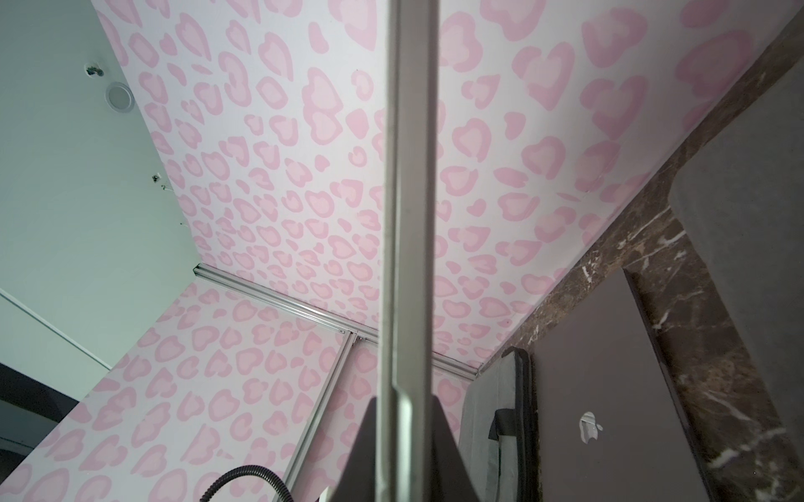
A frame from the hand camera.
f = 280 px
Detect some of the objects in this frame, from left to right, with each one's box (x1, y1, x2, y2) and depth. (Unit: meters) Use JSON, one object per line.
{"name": "gray fabric mat", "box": [459, 353, 518, 502], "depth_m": 0.562}
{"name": "gray fabric case", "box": [459, 349, 535, 502], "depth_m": 0.462}
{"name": "gray laptop", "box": [533, 270, 714, 502], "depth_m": 0.295}

